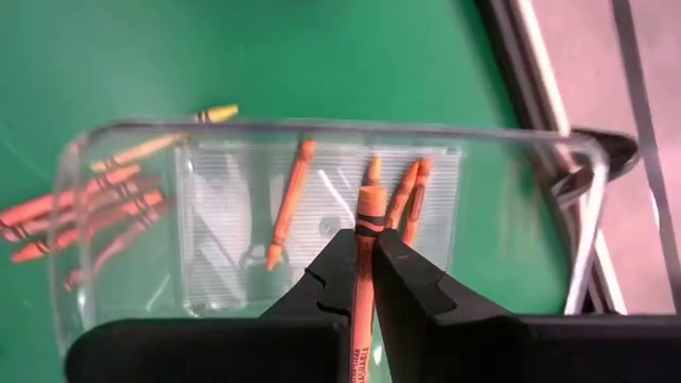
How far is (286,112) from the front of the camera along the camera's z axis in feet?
0.751

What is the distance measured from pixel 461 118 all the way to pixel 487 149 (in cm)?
3.4

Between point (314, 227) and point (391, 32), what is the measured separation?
5.64 inches

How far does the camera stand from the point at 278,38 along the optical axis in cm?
21.8

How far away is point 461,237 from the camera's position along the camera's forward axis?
11.01 inches

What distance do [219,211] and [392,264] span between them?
0.580ft

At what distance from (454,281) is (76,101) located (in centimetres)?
23.1

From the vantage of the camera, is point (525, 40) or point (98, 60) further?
point (525, 40)

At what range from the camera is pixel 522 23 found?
23.4 centimetres

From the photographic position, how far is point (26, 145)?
0.201m

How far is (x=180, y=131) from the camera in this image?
0.713 feet

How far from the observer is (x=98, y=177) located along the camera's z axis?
21.2cm

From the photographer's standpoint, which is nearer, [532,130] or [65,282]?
[65,282]

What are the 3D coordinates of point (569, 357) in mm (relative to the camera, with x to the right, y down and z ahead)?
(24, 18, 36)

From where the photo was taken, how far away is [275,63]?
8.69 inches

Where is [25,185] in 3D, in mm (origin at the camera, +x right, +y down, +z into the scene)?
(-187, -1, 205)

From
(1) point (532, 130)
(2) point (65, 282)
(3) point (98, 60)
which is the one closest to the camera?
(3) point (98, 60)

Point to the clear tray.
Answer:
(511, 144)

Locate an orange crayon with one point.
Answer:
(365, 265)
